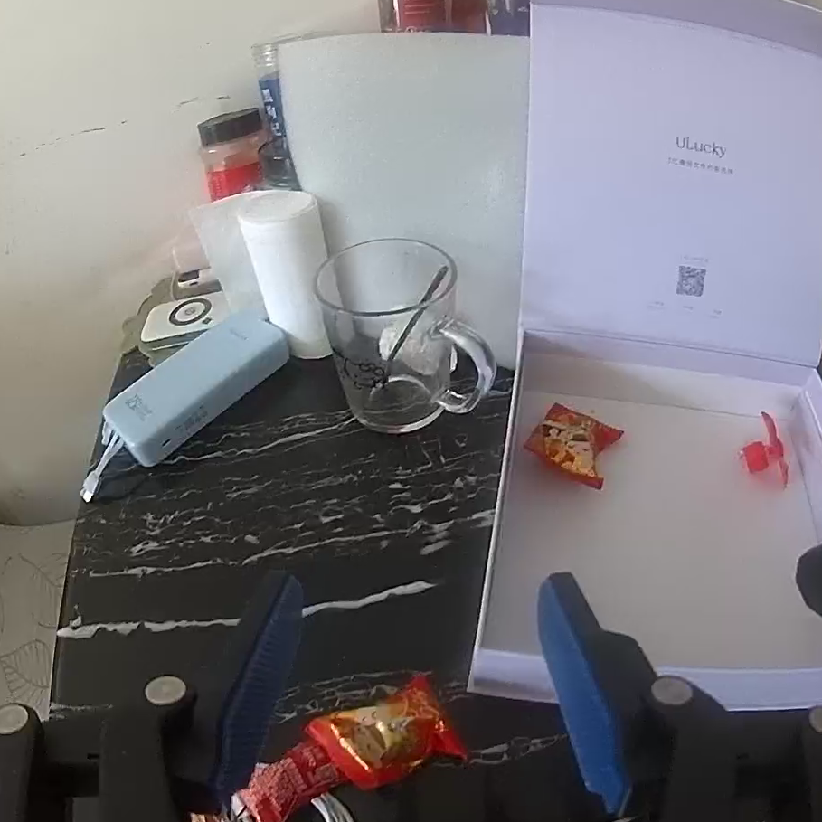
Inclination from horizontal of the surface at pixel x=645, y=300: 68°
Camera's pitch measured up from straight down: 45°
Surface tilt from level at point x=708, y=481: 1°
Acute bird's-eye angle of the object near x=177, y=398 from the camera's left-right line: 50°
